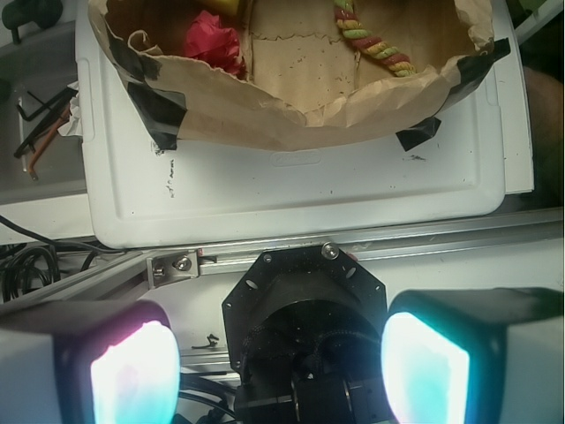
point (319, 238) camera range (millimetres):
272
camera range to point (15, 200) (millimetres):
286
estimated depth of point (303, 53) (millimetres):
254
camera range to the white bench at (309, 185) (millimetres):
272
lens-to-point (116, 195) distance (millimetres):
273
distance from camera to point (506, 259) (millimetres):
274
point (529, 243) depth value (millimetres):
275
